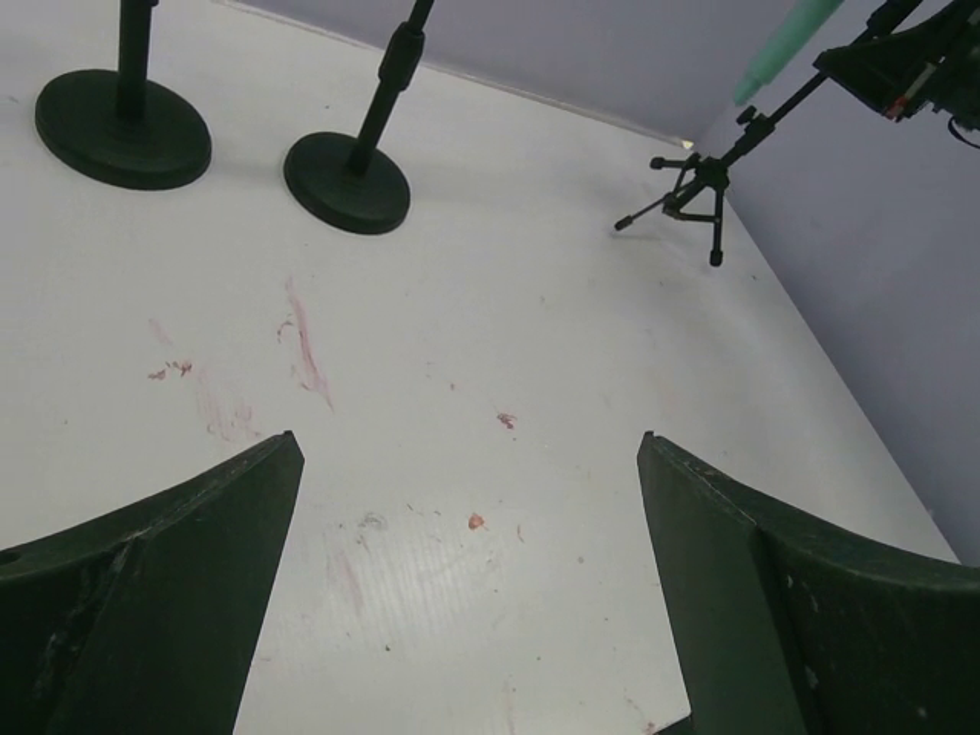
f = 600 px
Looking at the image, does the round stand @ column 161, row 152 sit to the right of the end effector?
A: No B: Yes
A: No
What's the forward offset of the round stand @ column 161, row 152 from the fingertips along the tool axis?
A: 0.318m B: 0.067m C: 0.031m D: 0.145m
A: 0.318m
